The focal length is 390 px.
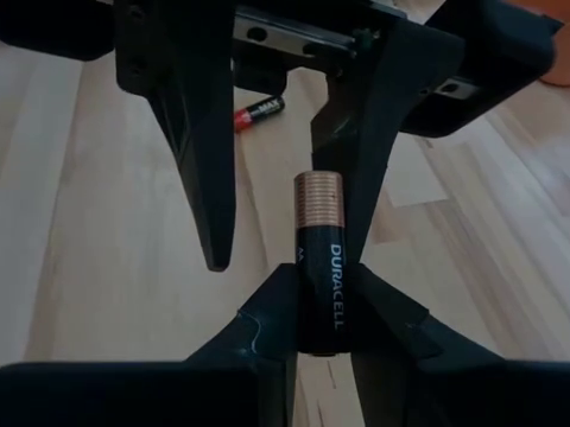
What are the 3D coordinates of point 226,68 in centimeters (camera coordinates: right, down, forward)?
(-1.5, -3.7, 9.8)

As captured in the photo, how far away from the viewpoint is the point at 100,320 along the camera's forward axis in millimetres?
216

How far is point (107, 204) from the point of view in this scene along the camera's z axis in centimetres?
26.7

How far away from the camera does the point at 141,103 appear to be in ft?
1.099

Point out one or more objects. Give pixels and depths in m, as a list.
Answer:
- Duracell battery [321,267]: 0.098 m

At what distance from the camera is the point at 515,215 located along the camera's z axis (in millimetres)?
264

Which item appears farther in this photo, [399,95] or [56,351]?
[56,351]

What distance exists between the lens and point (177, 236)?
25.1 cm

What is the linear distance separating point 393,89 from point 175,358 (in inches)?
6.72

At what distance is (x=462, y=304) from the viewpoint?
0.735 ft

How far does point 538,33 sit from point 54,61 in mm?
408

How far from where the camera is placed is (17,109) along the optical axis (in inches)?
12.98

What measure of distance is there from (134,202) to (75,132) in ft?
0.324

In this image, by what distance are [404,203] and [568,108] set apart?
194mm

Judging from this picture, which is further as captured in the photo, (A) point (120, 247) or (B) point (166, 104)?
(A) point (120, 247)

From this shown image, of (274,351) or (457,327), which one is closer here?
(274,351)

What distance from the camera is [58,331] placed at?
0.212m

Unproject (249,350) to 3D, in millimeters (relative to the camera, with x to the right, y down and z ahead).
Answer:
(-6, 21, 60)
